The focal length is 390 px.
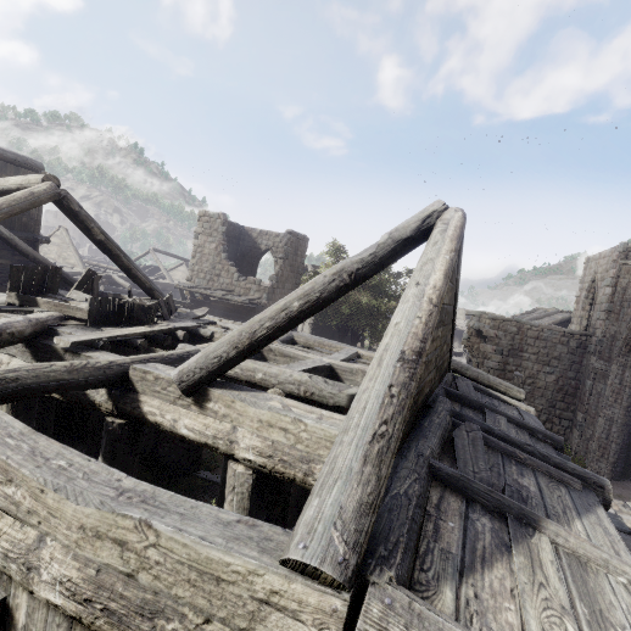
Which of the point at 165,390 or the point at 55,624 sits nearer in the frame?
the point at 55,624

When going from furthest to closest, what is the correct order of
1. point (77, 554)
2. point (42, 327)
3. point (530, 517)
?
point (42, 327) > point (530, 517) > point (77, 554)

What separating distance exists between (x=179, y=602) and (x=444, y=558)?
6.00 ft

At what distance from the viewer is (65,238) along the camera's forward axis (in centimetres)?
3395

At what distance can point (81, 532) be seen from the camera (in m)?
2.88

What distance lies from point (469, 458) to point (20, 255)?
49.4 ft

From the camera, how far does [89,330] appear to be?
7445mm

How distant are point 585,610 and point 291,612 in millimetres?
2319

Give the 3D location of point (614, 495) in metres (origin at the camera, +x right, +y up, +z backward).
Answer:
(11.76, -7.04, -15.16)

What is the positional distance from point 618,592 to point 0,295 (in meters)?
13.3

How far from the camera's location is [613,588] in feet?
10.9

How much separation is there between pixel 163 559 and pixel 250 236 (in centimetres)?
3010

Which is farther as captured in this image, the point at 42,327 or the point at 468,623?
the point at 42,327

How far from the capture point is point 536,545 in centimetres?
349

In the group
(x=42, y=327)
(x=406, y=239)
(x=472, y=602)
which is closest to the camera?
(x=472, y=602)

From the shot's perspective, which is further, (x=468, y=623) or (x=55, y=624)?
(x=55, y=624)

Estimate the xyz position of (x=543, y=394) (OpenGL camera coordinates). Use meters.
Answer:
(12.04, -4.11, -20.23)

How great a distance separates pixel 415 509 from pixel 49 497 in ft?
9.11

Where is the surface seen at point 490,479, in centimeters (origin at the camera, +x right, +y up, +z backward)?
(202, -188, -450)

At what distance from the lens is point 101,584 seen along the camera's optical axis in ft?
8.90

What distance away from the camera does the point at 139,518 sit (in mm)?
2711

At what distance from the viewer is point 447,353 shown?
8484mm

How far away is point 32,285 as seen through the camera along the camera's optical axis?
894cm
